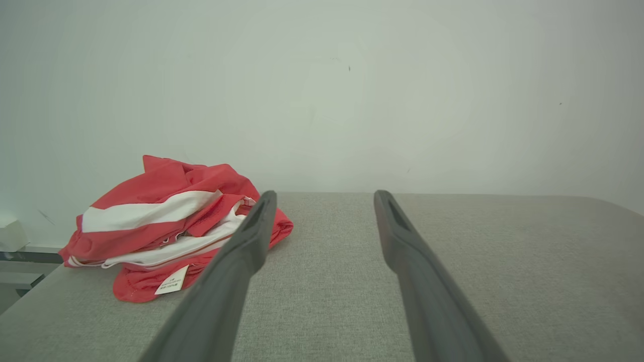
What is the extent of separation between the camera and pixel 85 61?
1.738ft

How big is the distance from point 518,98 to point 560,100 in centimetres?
12.7

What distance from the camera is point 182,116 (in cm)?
59.1

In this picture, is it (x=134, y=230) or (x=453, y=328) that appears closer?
(x=453, y=328)

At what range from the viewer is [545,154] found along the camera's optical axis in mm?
669

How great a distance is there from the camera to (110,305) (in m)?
0.242

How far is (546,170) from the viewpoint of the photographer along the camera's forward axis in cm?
68.9

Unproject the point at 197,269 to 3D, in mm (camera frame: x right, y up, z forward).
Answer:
(-141, -88, 275)

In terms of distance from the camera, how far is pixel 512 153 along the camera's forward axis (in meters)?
0.665

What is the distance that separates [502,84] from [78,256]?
2.833ft

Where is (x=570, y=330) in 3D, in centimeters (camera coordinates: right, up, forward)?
(25.1, -14.0, 22.8)

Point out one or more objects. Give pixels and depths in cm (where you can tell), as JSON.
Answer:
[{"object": "pale ledge", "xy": [15, 242]}, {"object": "garment", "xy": [166, 227], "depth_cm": 25.7}]

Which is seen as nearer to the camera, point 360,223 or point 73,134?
point 360,223

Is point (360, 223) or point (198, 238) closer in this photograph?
point (198, 238)

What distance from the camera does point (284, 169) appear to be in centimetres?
65.6

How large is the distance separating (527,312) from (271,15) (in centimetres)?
66.7

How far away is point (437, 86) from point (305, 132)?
34.7 cm

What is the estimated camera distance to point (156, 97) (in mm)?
571
